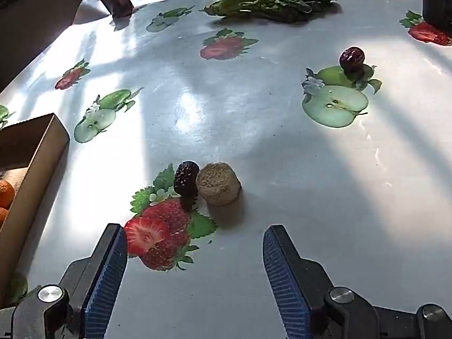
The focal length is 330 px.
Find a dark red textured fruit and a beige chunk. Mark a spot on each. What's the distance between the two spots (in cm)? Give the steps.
Dark red textured fruit: pixel (185, 176), depth ≈ 24.4 cm
Beige chunk: pixel (217, 181), depth ≈ 22.5 cm
Offset in the image plane ≈ 2.3 cm
Depth offset = 24.4 - 22.5 = 1.9 cm
Total distance = sqrt(offset in the image plane^2 + depth offset^2) = sqrt(2.3^2 + 1.9^2) = 3.0 cm
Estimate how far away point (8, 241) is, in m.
0.248
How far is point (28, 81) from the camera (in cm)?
55.5
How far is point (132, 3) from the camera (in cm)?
68.9
